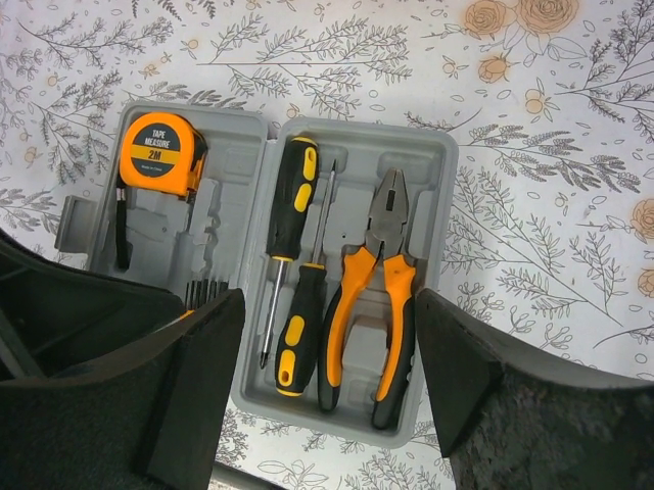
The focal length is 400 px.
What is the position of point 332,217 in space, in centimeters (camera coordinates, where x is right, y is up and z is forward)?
(0.1, 2.1, 26.5)

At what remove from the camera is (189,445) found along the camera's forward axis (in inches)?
3.72

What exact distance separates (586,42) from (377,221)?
0.186 meters

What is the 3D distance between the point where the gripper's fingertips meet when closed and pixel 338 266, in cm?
11.6

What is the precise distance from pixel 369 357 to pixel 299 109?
0.185m

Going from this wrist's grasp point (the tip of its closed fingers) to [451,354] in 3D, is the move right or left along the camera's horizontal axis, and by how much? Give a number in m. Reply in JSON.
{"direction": "right", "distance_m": 0.033}

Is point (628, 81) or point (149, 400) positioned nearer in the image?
point (149, 400)

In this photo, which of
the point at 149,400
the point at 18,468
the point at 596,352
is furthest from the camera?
the point at 596,352

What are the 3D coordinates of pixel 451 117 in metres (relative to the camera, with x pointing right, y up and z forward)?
(0.084, 0.092, 0.277)

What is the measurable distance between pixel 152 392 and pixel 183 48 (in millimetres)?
324

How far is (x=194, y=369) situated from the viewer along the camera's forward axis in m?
0.098

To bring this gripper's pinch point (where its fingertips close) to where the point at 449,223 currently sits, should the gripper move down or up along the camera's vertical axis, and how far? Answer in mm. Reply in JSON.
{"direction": "up", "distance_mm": 37}

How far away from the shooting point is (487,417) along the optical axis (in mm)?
82

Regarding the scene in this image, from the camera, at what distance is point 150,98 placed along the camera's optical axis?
32.4 centimetres

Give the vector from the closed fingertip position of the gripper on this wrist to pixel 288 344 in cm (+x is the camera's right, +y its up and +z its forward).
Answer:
(-2.5, -4.0, 9.9)

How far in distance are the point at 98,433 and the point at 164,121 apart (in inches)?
10.73

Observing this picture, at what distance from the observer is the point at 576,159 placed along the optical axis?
259 mm

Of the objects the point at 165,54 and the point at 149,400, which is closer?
the point at 149,400

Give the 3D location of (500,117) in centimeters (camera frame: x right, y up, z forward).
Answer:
(11.5, 9.0, 27.1)

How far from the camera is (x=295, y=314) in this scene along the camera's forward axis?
0.254 meters

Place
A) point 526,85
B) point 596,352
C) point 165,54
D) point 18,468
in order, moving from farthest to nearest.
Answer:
1. point 165,54
2. point 526,85
3. point 596,352
4. point 18,468

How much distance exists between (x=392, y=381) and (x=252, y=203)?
0.146m

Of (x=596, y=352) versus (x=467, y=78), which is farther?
(x=467, y=78)

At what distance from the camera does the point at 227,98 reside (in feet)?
1.020

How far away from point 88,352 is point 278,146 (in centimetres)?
16.9

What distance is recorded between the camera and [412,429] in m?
0.239

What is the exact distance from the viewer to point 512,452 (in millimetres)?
71
